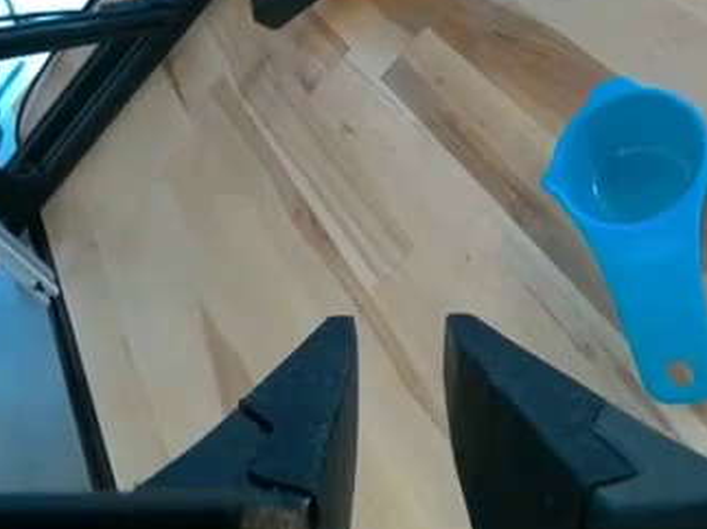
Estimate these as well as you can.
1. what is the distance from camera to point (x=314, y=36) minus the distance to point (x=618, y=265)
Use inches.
8.2 inches.
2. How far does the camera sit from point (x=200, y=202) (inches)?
20.8 inches.
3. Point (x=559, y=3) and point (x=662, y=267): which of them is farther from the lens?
Point (x=559, y=3).
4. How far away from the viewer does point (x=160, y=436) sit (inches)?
18.8 inches.
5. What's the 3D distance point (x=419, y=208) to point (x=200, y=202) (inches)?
7.7 inches.
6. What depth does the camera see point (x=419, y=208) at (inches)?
16.0 inches.
